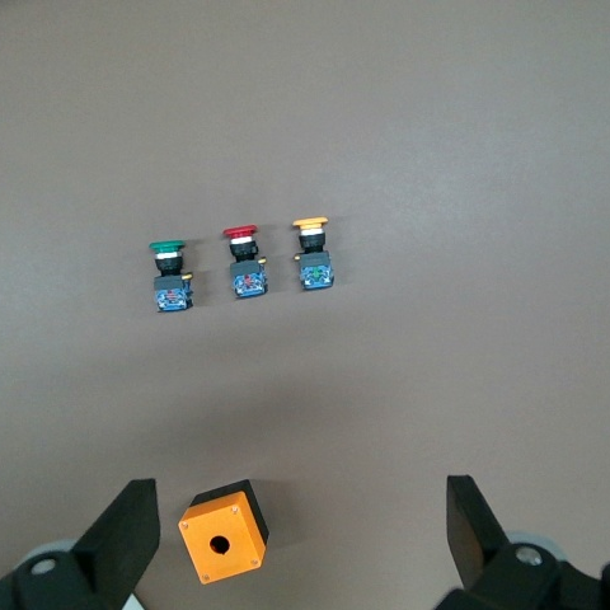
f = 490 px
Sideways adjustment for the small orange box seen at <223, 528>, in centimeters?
10.8 left
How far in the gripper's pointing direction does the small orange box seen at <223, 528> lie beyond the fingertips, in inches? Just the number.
13.8
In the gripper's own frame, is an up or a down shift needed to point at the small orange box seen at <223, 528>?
down
